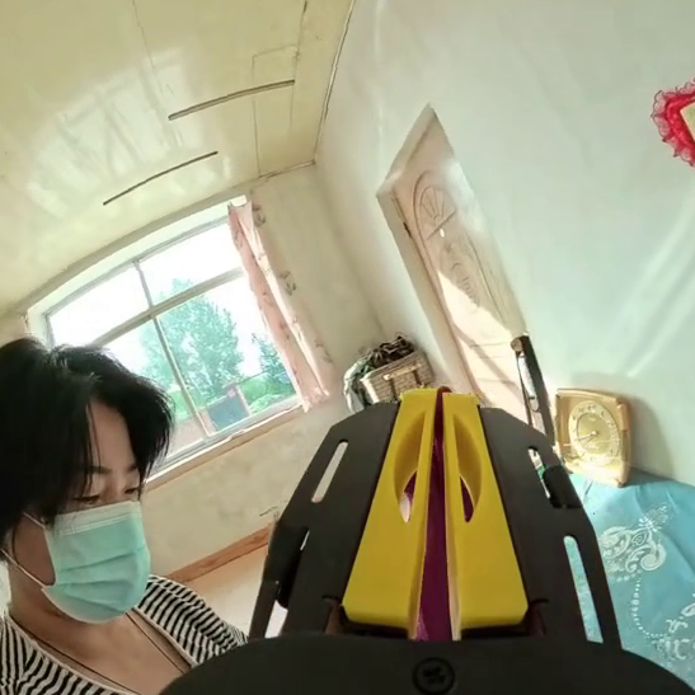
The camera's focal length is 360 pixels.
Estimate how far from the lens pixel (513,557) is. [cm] 5.7 centimetres
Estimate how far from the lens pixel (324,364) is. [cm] 288.7 centimetres
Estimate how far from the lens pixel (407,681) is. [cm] 3.7 centimetres
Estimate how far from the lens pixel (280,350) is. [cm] 285.5 centimetres
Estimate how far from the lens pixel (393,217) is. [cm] 217.8 centimetres
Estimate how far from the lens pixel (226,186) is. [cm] 303.3 centimetres
